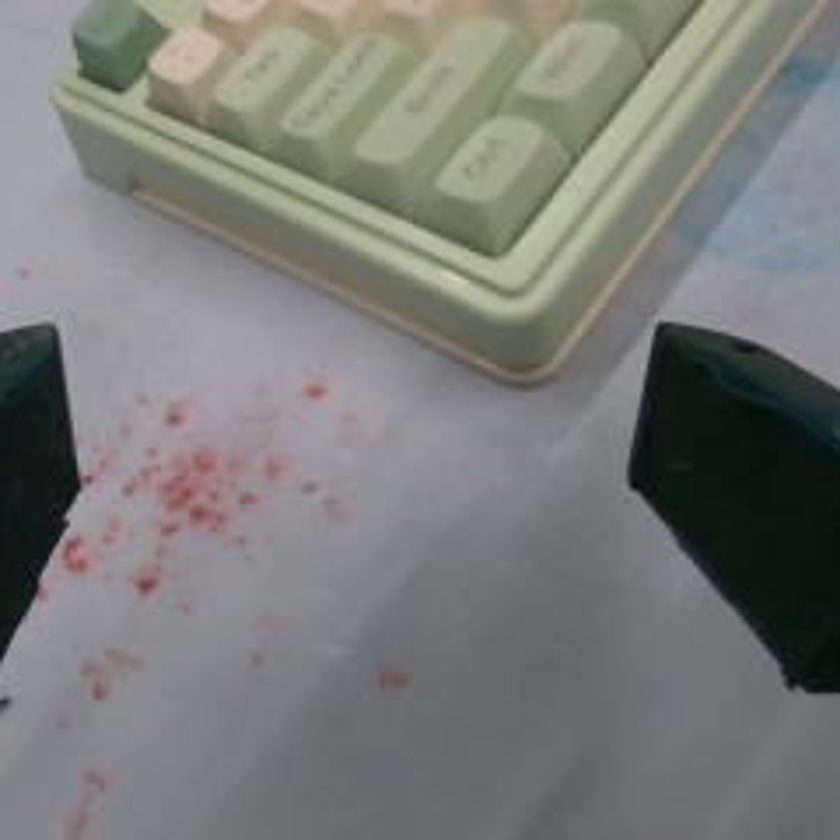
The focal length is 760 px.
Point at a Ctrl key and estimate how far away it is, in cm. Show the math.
Location: (509, 166)
Endpoints: (453, 238), (536, 130)
Span in pixels = sqrt((536 - 453)^2 + (238 - 130)^2) = 136 px
Real span ≈ 2.2 cm
Depth = focal length * real span / span in pixels = 760 * 2.2 / 136 = 12.3 cm
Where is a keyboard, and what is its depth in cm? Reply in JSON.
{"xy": [442, 148], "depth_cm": 13.4}
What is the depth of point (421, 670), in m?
0.12
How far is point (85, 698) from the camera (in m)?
0.14
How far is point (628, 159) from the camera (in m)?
0.13
